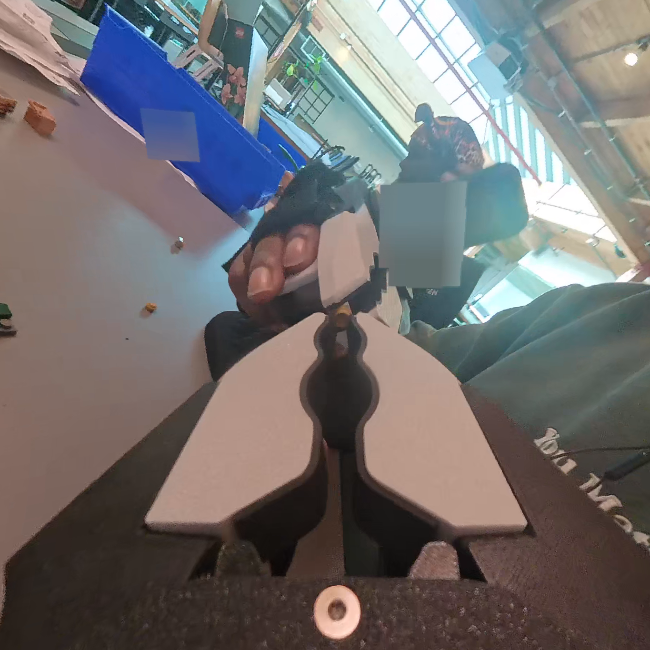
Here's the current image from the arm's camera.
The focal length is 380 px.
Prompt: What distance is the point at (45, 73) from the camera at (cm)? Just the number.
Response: 46.4

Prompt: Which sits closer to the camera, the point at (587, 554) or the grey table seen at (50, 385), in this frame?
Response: point at (587, 554)

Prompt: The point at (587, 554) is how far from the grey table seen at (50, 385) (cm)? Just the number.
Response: 22.4

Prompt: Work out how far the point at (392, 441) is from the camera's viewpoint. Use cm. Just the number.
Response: 7.7

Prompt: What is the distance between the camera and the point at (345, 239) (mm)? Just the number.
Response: 163

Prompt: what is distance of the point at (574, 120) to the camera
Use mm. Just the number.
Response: 4394

